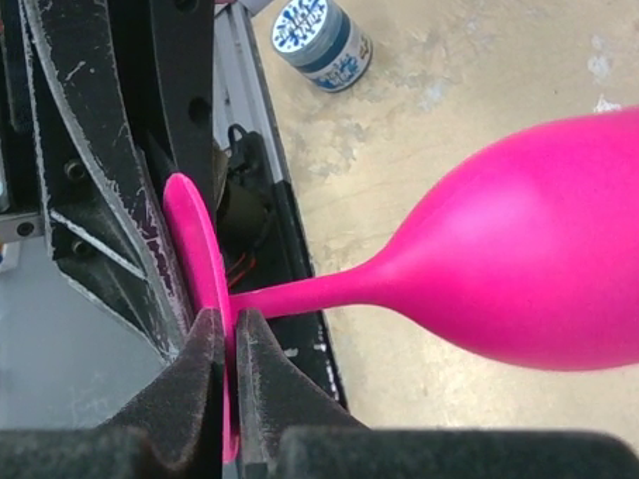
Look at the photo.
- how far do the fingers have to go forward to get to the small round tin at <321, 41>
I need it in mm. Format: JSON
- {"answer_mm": 379}
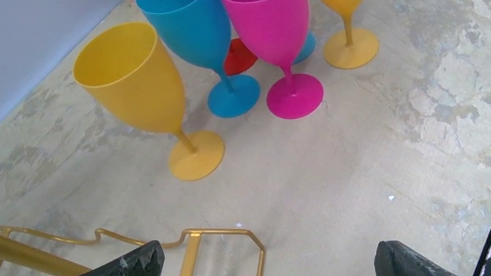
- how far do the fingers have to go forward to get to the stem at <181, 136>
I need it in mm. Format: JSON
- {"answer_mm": 249}
